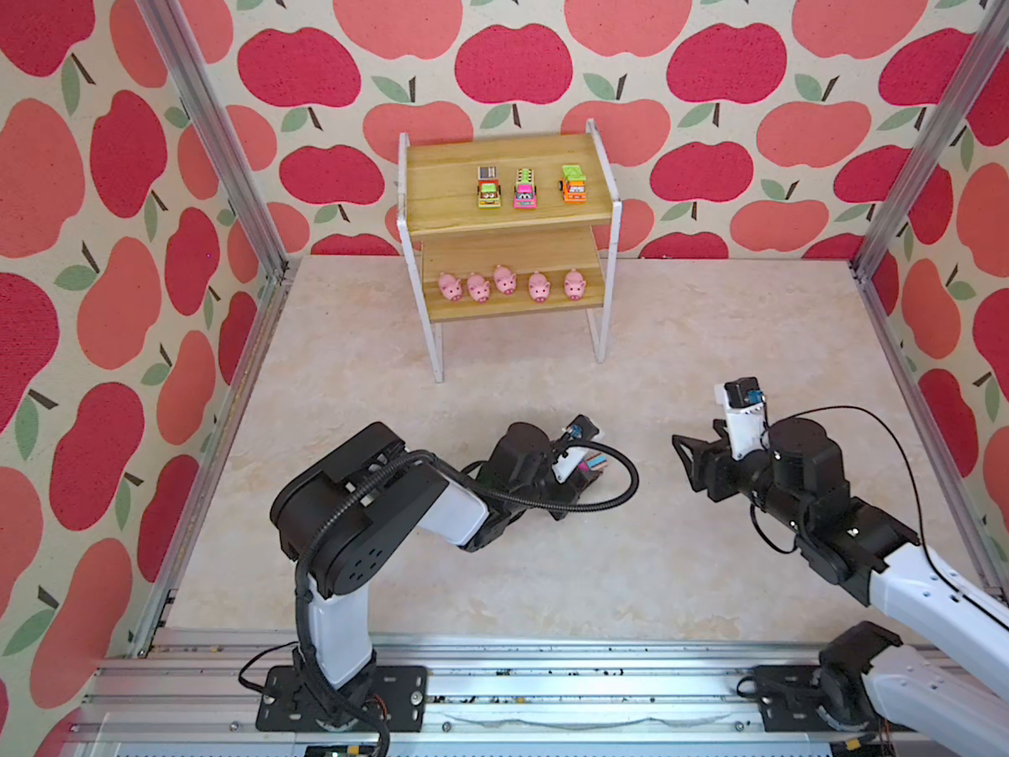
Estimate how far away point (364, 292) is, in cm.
119.5
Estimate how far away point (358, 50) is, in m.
0.946
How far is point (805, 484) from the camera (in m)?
0.623
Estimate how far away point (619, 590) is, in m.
0.843
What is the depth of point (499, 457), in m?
0.756
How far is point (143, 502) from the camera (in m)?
0.869
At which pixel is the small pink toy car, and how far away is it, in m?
(525, 198), 0.824 m
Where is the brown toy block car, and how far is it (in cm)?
(489, 190), 82.1 cm
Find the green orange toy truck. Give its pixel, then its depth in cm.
(573, 186), 83.2 cm
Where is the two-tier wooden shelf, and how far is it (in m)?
(493, 231), 0.816 m
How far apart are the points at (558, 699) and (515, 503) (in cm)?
24.6
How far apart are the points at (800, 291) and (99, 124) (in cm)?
115.5
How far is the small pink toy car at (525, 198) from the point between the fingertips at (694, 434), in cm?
38.8
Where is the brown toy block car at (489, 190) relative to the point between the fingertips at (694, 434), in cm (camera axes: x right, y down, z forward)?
-27.4, -32.7, -0.6
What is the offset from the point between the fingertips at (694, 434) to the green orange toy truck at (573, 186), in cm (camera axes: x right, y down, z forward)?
-16.3, -33.4, 0.4
